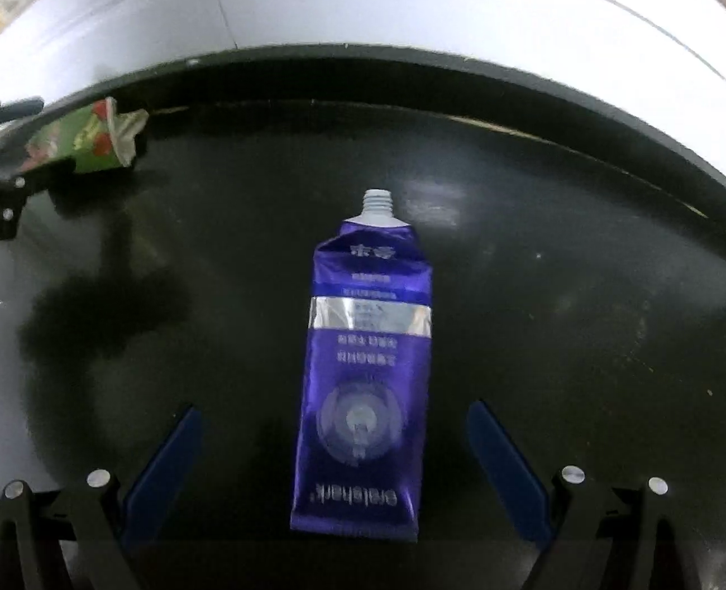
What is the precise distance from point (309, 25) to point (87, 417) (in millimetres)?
275

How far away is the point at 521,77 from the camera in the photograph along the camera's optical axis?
0.165 meters

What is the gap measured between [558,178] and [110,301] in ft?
0.941

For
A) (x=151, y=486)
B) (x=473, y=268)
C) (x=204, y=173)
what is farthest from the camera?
(x=204, y=173)

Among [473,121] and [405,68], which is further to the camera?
[473,121]

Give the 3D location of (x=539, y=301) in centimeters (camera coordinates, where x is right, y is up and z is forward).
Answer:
(8.9, -0.2, 15.7)

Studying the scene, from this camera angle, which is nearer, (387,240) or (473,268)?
(387,240)

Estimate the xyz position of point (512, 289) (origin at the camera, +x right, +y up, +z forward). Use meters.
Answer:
(0.075, 0.003, 0.159)

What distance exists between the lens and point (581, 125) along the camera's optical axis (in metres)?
0.172

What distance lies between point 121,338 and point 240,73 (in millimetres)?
192

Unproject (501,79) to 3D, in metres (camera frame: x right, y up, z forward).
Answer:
(0.086, 0.130, 0.165)

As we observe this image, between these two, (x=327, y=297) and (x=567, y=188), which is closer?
(x=327, y=297)

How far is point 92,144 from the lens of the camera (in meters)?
0.174

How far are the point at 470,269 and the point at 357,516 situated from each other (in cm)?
12.4

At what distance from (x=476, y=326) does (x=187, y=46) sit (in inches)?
10.72

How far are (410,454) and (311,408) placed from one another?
0.044 m

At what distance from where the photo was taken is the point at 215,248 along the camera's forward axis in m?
0.173

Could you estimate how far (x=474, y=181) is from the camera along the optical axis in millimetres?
183

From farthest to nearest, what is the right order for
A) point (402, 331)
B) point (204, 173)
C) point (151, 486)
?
point (204, 173), point (402, 331), point (151, 486)

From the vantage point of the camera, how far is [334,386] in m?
0.130

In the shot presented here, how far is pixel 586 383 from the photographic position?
141 mm

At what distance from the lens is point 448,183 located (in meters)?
0.183

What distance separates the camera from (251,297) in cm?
16.2
